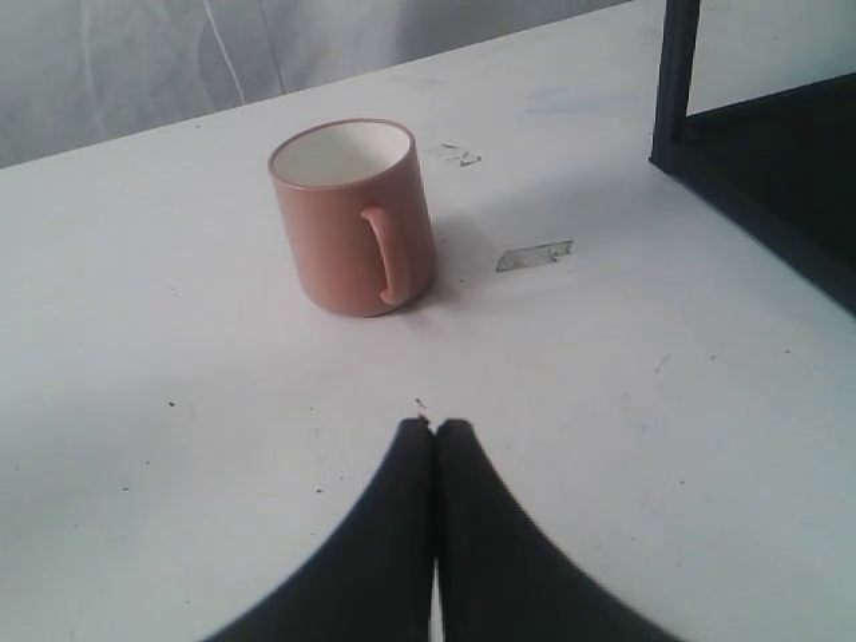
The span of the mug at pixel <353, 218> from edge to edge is 7.9 cm.
